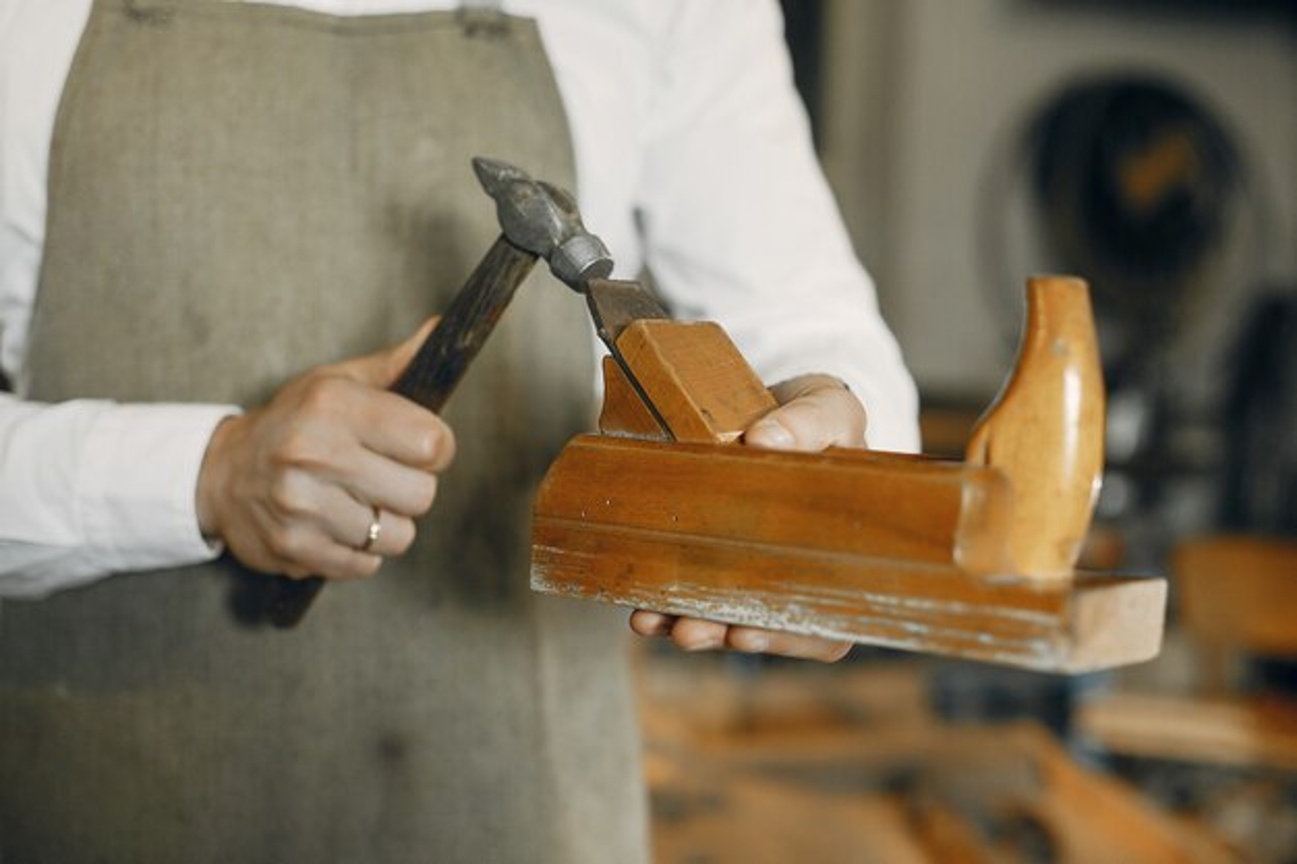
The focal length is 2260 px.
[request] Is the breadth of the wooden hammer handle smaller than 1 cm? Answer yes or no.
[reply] no
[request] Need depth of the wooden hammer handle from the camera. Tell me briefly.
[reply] Roughly 101.1 cm from the viewpoint.
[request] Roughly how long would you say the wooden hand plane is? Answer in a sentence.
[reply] I'd put the wooden hand plane at 23.9 cm.
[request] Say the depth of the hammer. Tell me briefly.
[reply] Close to 99.7 cm.
